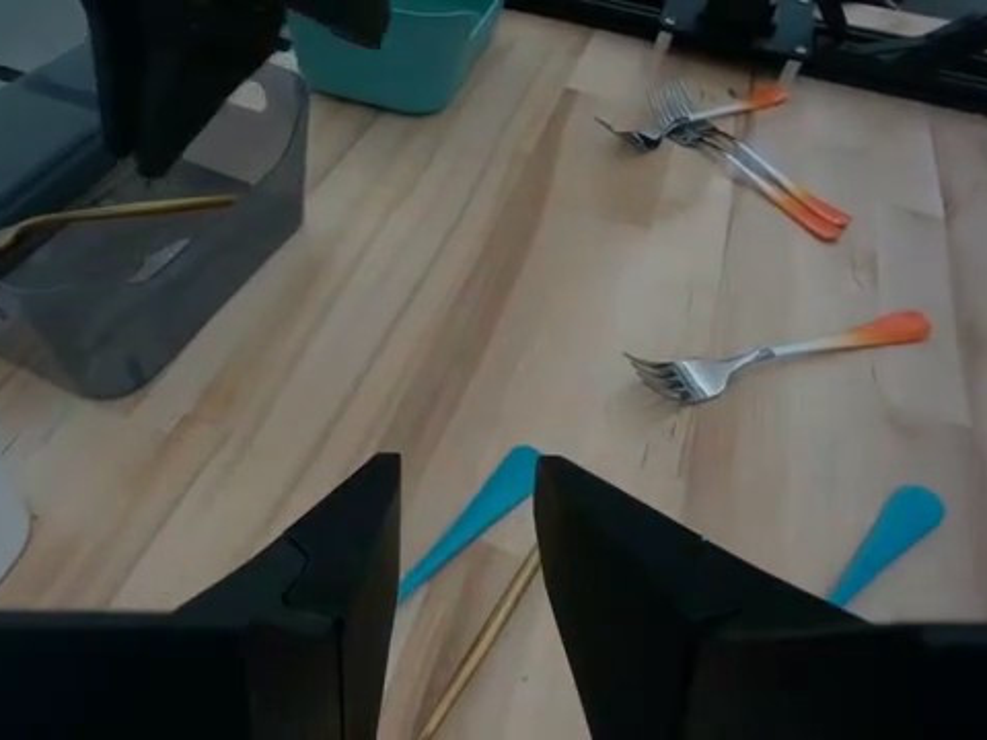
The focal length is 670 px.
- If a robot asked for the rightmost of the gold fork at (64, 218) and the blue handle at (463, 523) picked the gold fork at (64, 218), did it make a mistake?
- Yes
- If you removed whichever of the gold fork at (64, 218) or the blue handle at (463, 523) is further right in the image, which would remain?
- The gold fork
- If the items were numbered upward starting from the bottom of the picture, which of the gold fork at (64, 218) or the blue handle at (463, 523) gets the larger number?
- The gold fork
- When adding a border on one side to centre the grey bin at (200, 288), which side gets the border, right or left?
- Left
